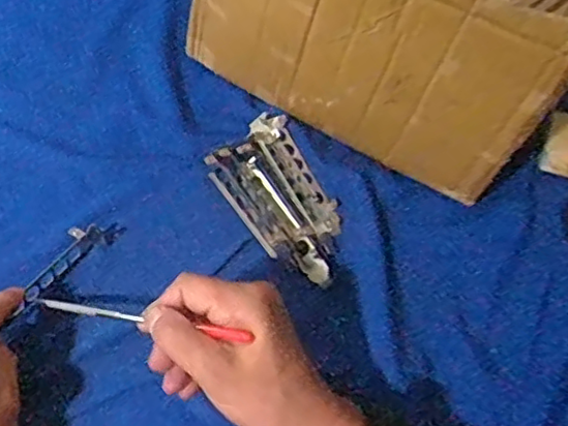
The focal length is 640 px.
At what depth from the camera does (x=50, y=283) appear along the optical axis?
461mm

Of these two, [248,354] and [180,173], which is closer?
[248,354]

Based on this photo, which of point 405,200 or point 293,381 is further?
point 405,200

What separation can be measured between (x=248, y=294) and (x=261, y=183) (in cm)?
16.7

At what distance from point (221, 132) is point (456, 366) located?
10.16 inches

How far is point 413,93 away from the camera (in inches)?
20.22

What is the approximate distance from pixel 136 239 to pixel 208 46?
200 millimetres

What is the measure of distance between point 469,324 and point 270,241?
0.508ft

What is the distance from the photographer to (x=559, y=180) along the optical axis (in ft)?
2.005

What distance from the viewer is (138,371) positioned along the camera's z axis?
17.46 inches

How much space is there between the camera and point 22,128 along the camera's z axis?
1.772ft

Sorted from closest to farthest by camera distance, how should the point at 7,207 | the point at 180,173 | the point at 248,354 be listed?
the point at 248,354, the point at 7,207, the point at 180,173

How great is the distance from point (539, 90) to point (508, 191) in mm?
143

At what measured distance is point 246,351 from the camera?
0.380 metres

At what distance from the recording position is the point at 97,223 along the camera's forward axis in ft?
1.657

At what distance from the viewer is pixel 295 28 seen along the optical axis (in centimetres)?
50.9

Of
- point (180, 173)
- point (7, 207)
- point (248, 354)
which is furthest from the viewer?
point (180, 173)

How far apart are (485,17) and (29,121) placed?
1.221ft

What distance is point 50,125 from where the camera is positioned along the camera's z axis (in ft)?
1.796

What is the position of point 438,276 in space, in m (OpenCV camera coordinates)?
(0.113, 0.047, 0.545)

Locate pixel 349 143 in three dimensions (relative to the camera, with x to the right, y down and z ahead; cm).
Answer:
(5.4, -6.3, 59.0)

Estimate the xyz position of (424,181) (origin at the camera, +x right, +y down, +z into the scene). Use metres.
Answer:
(0.113, -0.029, 0.581)
